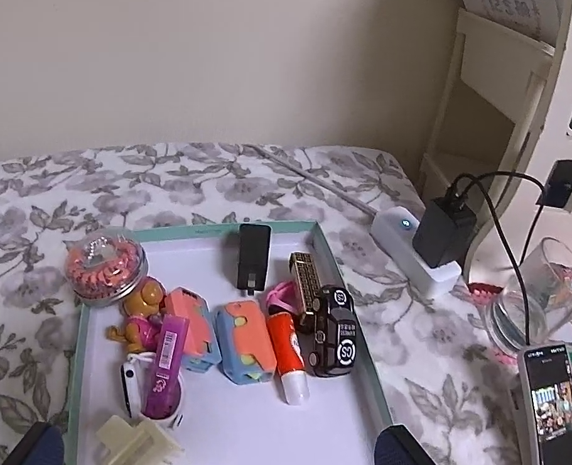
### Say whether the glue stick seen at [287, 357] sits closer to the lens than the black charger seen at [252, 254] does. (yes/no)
Yes

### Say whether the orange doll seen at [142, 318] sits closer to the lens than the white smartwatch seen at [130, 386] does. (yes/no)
No

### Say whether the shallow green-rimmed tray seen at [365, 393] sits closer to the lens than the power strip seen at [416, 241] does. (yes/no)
Yes

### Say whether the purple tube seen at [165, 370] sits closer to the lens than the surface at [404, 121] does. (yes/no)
Yes

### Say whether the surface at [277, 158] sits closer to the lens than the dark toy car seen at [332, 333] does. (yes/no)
No

